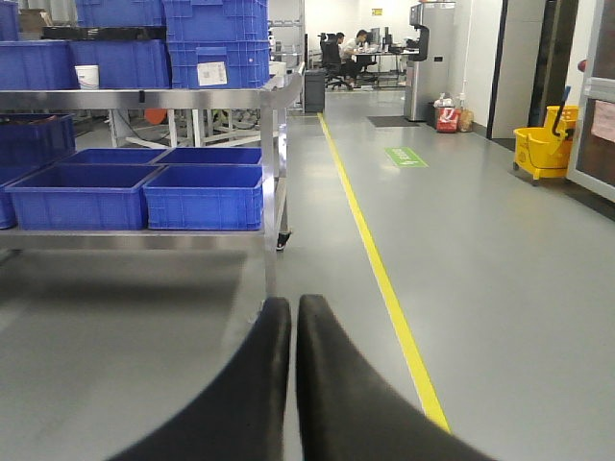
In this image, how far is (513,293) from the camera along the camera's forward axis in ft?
6.626

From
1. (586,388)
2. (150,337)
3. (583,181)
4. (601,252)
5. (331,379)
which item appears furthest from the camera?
(583,181)

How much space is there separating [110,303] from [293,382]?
2003 millimetres

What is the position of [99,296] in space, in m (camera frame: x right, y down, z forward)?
(-0.832, 0.361, 1.990)

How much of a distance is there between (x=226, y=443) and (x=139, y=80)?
5.638ft

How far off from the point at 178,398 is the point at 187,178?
86.6 centimetres

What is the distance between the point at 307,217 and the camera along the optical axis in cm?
285.2

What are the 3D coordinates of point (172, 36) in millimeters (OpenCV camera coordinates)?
(-422, -578, 1592)

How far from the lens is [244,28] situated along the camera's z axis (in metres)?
1.580

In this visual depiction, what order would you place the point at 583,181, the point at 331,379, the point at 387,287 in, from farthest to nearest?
the point at 583,181 → the point at 387,287 → the point at 331,379

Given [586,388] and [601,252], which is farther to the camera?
[601,252]

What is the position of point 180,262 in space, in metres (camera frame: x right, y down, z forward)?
(-0.570, 0.254, 2.280)

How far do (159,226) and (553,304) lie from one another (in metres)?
1.579

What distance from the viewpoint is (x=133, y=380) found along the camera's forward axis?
1.508m

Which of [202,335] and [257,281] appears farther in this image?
[257,281]

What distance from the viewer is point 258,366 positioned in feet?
0.271

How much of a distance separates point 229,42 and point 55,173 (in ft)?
3.007

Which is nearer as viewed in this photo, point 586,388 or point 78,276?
point 586,388

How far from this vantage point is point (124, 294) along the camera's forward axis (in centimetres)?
200.6

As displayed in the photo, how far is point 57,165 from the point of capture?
1924 millimetres

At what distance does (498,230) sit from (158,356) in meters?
1.942

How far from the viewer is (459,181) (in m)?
3.516

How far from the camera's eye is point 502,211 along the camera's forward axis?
2.935 m
